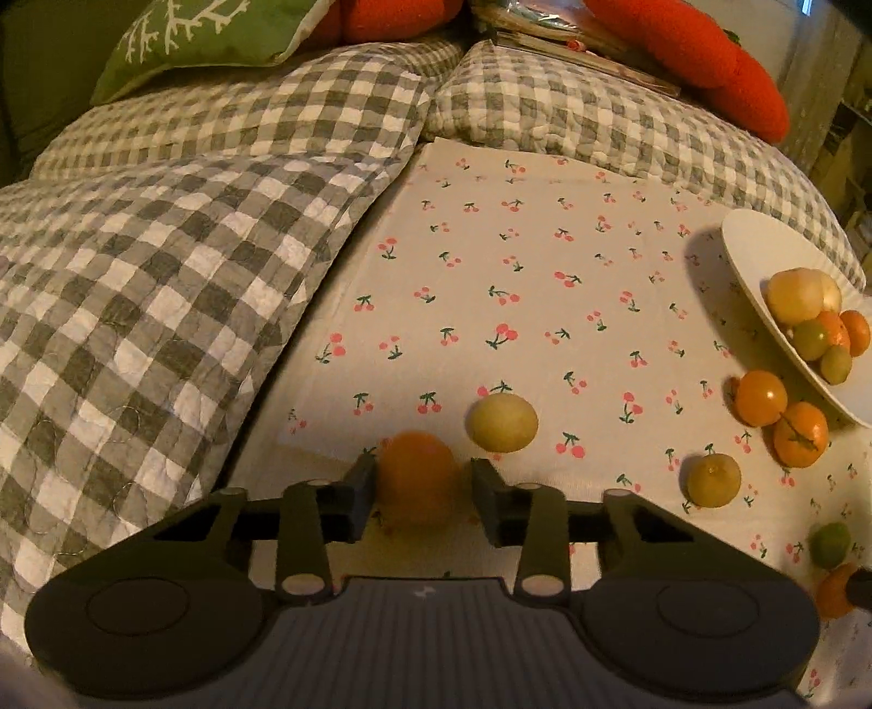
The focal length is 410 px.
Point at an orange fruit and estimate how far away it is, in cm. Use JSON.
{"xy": [416, 474], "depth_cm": 13.5}
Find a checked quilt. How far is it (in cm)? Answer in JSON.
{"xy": [163, 284], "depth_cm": 14.8}
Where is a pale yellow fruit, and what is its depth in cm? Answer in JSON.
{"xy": [504, 422], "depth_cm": 15.9}
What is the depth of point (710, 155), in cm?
28.3
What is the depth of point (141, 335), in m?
0.135
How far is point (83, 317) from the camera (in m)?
0.125
